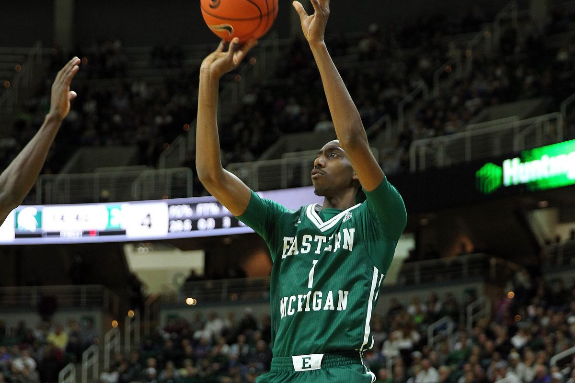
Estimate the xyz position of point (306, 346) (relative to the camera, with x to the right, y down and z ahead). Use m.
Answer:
(0.08, 0.68, 3.98)

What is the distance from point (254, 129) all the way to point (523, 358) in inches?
532

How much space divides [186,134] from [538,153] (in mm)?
12749

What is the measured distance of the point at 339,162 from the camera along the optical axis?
168 inches

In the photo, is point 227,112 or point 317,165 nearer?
point 317,165

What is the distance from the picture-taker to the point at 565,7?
27.6 meters

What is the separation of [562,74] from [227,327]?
10224 millimetres

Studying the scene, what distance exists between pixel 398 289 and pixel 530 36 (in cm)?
809

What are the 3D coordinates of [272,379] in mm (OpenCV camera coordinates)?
(-66, 827, 4020)

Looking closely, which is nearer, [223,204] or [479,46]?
[223,204]

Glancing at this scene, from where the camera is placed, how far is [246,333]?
21562 millimetres

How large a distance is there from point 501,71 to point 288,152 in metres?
6.49

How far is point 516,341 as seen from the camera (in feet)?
53.0

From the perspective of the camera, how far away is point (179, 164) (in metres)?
27.1

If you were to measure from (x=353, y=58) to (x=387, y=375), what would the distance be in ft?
50.4

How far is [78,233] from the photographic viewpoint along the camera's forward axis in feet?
80.0

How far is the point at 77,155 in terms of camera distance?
1135 inches

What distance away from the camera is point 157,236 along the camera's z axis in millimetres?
24047

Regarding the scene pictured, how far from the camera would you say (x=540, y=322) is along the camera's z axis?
1664 cm

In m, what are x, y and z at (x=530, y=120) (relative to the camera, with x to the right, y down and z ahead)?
(5.05, -1.48, 19.02)

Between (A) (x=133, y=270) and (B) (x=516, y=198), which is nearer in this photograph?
(B) (x=516, y=198)

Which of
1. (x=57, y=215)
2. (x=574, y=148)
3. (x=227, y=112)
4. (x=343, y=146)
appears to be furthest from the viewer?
(x=227, y=112)

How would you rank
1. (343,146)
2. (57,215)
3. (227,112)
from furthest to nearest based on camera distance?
1. (227,112)
2. (57,215)
3. (343,146)
